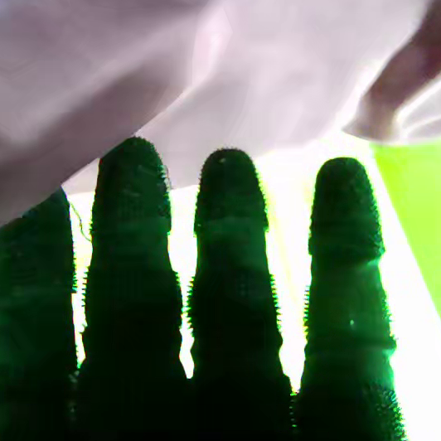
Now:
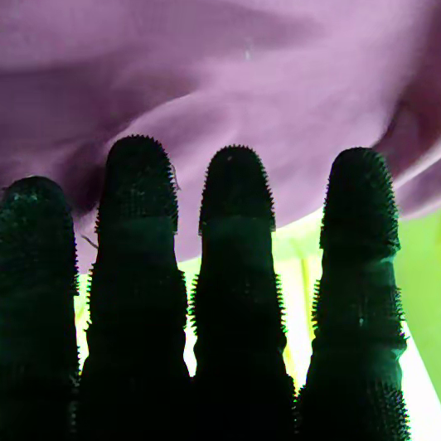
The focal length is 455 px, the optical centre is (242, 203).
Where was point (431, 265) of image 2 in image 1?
out of view
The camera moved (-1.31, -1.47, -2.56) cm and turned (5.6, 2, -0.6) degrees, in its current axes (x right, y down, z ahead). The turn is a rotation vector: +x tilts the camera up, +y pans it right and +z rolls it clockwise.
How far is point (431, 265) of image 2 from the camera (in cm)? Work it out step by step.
In image 1: out of view, so can't triangulate
Estimated depth: about 37.6 cm
